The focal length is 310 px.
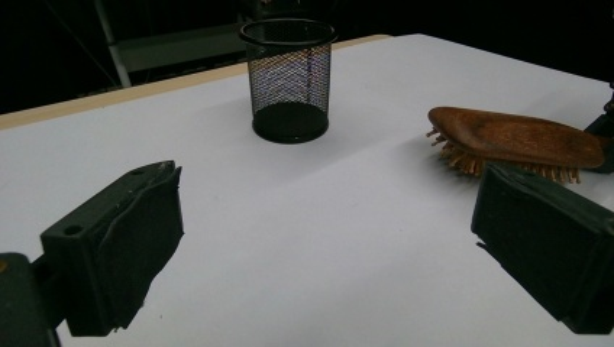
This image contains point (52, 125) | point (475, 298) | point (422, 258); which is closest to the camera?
point (475, 298)

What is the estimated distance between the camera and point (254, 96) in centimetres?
30.5

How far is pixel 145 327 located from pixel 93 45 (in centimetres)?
178.3

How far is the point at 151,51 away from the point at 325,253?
5.296ft

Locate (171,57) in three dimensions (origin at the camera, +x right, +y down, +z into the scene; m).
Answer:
(-0.657, -0.569, 1.532)

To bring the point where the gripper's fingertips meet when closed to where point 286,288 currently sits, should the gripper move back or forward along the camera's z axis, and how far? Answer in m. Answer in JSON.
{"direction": "forward", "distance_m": 0.078}

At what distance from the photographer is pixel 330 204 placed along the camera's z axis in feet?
0.815

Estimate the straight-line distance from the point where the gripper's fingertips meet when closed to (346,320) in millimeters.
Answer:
99

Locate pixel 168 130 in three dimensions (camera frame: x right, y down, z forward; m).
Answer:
(-0.147, -0.045, 0.335)

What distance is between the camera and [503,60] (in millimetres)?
531

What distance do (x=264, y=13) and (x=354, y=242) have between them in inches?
65.60

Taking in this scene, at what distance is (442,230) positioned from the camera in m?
0.228

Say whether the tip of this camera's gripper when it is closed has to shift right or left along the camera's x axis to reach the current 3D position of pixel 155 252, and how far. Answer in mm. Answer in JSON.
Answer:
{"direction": "left", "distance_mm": 49}

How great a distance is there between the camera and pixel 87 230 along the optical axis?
0.194ft

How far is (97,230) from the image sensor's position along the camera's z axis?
2.40 inches

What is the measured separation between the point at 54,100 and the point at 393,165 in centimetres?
169.3

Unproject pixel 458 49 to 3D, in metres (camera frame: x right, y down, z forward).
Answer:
(0.280, -0.226, 0.571)

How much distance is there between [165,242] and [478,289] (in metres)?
0.187

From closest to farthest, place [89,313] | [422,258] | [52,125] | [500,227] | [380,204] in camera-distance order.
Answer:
[89,313], [500,227], [422,258], [380,204], [52,125]

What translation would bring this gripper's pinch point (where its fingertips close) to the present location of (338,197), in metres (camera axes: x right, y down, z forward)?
(0.016, 0.013, 0.142)

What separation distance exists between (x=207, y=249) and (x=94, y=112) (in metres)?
0.268

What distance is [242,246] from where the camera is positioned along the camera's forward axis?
21.5 centimetres

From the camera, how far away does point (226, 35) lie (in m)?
1.546

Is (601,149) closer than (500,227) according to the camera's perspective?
No

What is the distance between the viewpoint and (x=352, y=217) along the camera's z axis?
23.7 centimetres

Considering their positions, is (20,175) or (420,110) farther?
(420,110)

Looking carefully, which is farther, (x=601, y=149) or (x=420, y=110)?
(x=420, y=110)
